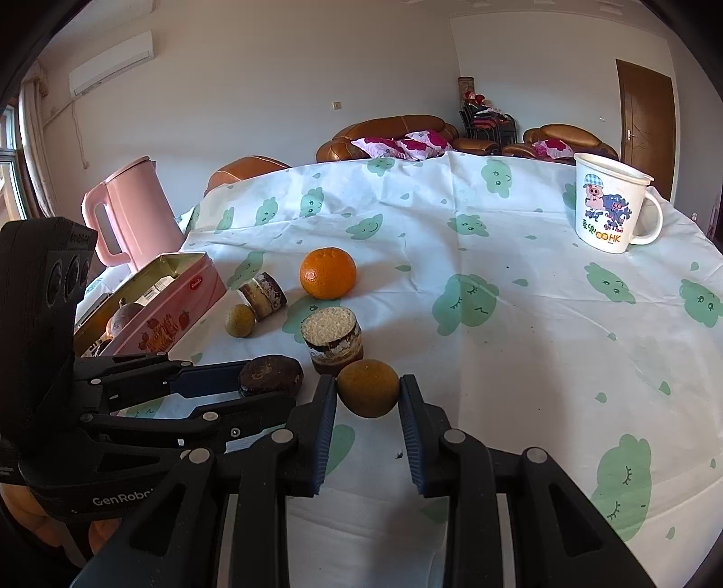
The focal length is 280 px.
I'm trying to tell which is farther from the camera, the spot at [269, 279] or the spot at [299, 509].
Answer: the spot at [269, 279]
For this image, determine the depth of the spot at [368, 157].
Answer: approximately 88.9 in
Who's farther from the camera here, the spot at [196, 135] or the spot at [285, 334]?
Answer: the spot at [196, 135]
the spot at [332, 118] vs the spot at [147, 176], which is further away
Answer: the spot at [332, 118]
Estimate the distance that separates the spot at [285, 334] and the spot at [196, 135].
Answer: approximately 100.1 in
